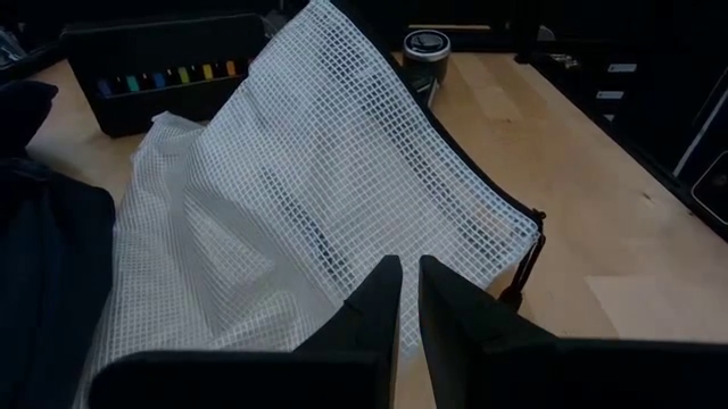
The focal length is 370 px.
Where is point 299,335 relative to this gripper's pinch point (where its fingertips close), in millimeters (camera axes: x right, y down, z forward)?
(-45, 48, 84)

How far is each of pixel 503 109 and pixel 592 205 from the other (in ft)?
0.591

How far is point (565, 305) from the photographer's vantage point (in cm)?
22.3

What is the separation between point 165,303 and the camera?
8.51 inches

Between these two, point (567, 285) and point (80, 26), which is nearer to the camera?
point (567, 285)

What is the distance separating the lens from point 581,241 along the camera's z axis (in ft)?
0.877

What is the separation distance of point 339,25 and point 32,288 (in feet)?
0.667

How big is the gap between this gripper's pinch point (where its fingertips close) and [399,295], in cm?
3.2

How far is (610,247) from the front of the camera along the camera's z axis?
0.861ft

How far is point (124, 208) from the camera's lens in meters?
0.271

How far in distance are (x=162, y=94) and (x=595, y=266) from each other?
0.412 m

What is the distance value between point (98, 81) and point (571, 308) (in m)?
0.431

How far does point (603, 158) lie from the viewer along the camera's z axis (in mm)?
353

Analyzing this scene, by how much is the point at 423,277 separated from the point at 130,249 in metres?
0.230

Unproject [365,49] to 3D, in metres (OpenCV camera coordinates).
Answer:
(-0.001, -0.080, 0.186)

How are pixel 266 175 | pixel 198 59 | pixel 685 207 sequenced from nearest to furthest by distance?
pixel 266 175 < pixel 685 207 < pixel 198 59

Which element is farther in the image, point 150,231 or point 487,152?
point 487,152

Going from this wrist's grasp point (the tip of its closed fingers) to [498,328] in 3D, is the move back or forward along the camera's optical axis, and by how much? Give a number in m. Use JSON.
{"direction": "back", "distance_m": 0.048}

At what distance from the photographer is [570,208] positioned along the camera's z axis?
0.973 feet

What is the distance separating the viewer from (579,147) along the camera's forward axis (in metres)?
0.370

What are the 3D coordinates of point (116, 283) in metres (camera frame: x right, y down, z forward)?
(-0.155, 0.047, 0.225)

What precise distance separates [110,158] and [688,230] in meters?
0.497

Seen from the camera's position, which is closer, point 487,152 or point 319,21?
point 319,21

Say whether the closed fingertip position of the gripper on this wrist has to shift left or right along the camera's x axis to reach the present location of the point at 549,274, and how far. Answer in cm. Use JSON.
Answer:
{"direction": "right", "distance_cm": 11.1}

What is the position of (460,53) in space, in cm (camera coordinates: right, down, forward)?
(15.4, -25.4, 60.5)

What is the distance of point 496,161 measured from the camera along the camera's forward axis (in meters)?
0.349

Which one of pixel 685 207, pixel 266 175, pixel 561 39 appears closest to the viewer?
pixel 266 175
